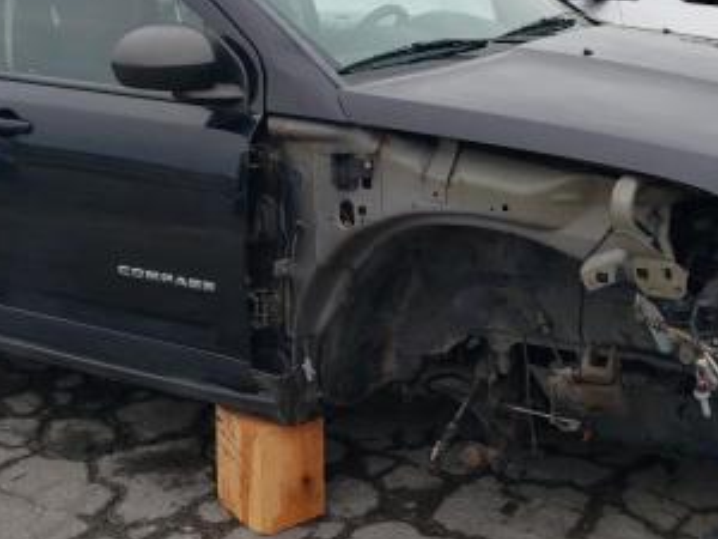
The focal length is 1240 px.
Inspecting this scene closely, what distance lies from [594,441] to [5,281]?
6.20 feet

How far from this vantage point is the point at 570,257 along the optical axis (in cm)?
296

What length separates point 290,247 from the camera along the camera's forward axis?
10.7 feet

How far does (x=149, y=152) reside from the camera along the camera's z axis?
133 inches

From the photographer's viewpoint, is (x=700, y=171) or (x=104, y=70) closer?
(x=700, y=171)

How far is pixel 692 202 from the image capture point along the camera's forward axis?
292cm

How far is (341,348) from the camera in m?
3.36

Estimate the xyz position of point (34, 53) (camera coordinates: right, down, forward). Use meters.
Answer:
(-0.99, -0.65, 3.71)

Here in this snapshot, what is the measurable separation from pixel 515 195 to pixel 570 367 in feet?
1.80

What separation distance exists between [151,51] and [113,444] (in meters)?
1.54

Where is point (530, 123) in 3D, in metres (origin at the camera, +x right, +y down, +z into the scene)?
(0.40, -0.34, 2.88)

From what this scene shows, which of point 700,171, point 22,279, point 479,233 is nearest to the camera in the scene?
point 700,171

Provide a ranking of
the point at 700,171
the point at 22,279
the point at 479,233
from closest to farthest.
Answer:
the point at 700,171 < the point at 479,233 < the point at 22,279

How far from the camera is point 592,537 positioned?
11.3 ft

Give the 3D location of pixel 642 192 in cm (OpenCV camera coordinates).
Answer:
(63, -17, 278)

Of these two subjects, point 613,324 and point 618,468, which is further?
point 618,468

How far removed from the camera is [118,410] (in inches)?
174

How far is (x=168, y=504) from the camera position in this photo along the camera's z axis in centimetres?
372

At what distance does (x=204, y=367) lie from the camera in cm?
348

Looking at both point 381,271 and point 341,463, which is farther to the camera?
point 341,463

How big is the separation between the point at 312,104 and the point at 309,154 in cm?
13

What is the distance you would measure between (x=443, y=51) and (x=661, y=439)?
3.95ft

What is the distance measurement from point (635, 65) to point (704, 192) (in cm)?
73
